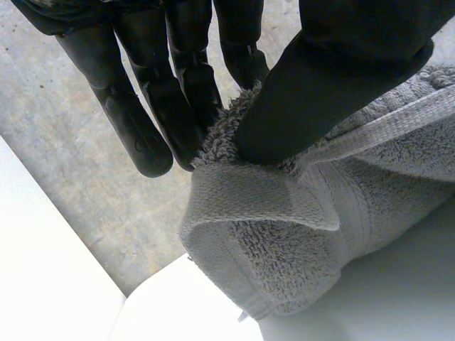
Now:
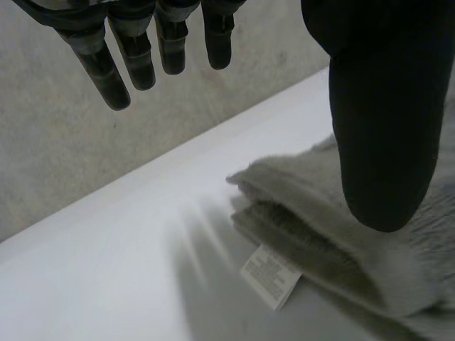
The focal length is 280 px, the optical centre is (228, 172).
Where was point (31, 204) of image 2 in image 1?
[162, 248]
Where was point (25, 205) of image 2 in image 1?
[158, 249]
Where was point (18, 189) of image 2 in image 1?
[152, 234]
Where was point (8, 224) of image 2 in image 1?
[144, 268]
